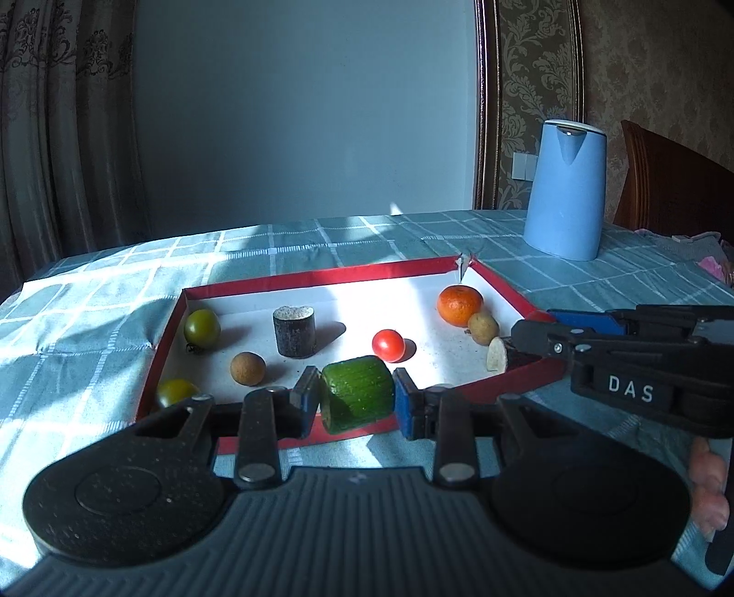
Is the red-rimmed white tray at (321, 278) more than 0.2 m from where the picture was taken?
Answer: yes
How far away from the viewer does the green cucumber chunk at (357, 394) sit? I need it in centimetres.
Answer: I'd say 13.5 cm.
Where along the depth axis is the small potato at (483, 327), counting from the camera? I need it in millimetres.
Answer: The small potato at (483, 327) sits about 277 mm away.
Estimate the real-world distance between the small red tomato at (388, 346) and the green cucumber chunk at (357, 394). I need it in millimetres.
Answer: Just about 132 mm.
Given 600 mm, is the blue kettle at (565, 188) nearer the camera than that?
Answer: yes
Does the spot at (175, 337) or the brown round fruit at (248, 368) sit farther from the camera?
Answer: the spot at (175, 337)
